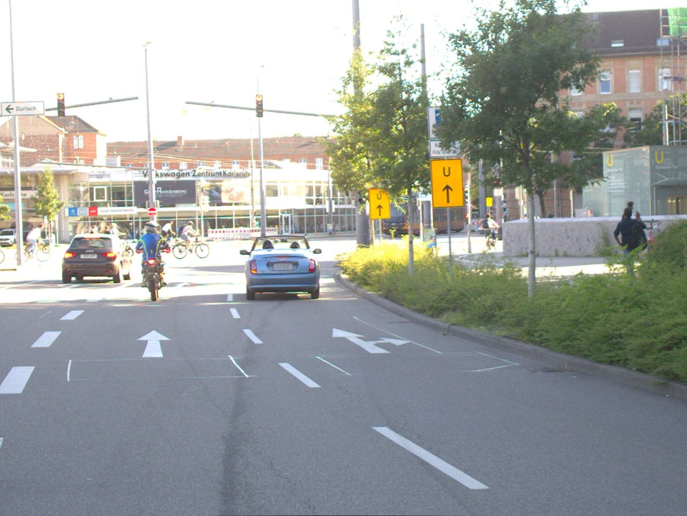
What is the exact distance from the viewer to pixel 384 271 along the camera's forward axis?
114ft

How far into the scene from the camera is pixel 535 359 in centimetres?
1788

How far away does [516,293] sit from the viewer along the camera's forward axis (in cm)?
2218

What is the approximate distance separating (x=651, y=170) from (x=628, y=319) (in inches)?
1909

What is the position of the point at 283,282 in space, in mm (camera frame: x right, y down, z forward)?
(-1306, 527, 31906)

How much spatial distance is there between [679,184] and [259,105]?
2000cm

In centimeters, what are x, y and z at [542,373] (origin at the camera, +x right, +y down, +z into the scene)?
(218, 126, 1617)

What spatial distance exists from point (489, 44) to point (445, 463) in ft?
38.2

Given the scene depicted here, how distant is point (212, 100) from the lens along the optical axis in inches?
2030

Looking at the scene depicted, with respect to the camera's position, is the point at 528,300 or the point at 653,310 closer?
the point at 653,310

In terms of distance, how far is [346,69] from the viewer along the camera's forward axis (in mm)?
43633

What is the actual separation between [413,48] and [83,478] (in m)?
24.3

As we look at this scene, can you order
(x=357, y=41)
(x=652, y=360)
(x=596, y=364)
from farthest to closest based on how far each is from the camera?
(x=357, y=41), (x=596, y=364), (x=652, y=360)

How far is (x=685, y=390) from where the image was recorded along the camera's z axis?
44.0 ft

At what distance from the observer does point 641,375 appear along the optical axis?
14.6 metres

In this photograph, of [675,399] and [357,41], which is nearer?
[675,399]

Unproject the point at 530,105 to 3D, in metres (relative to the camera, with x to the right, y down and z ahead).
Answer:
(2.54, -2.06, 19.99)

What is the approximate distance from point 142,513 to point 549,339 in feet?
36.4

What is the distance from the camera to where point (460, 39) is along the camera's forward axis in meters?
20.3

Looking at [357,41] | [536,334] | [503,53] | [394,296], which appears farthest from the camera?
[357,41]

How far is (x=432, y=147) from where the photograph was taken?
3263cm

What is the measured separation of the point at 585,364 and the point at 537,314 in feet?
10.1

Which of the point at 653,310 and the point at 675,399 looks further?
the point at 653,310
